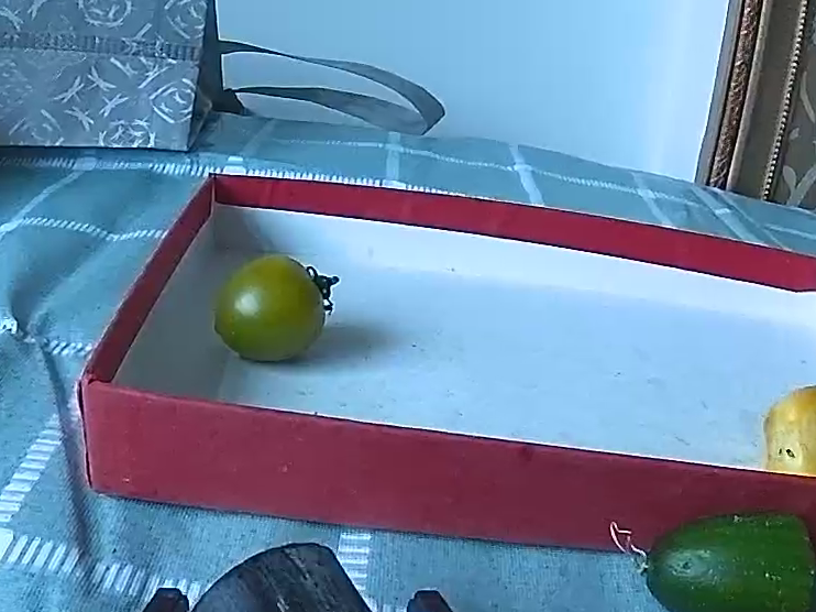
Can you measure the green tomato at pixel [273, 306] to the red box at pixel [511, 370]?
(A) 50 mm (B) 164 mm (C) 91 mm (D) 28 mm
C

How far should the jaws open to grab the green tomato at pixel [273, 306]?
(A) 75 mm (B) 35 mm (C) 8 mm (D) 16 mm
B

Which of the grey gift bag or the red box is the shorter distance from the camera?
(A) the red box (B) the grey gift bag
A

